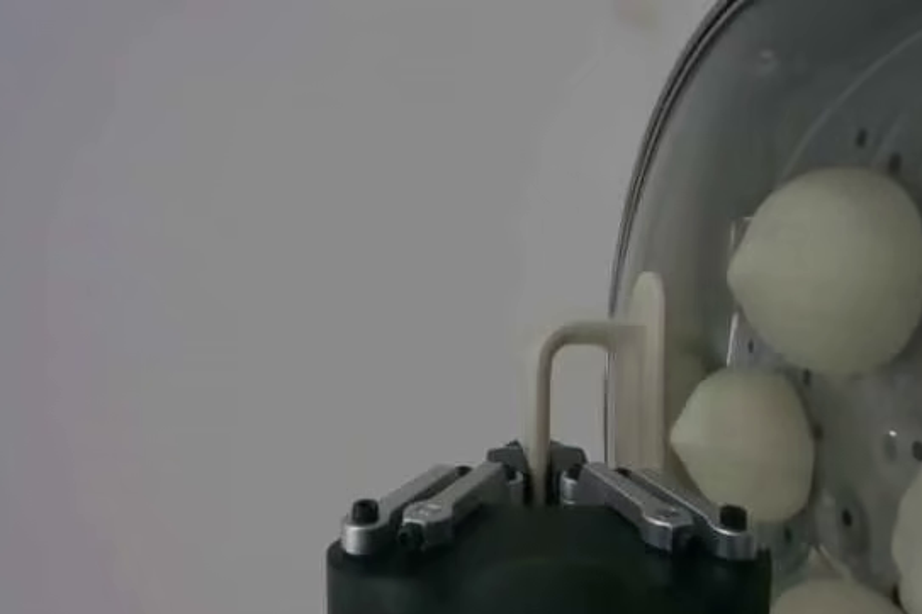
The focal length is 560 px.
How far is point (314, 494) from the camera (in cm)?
52.0
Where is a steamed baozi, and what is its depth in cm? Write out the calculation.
Location: (827, 268)
Endpoints: (789, 362), (882, 175)
Size in the image = √((882 − 789)² + (362 − 175)²) = 209 px
Real size ≈ 7.7 cm
Depth = focal length × real size / size in the image = 560 × 7.7 / 209 = 20.6 cm
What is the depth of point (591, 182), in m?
0.512
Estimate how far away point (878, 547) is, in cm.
21.7
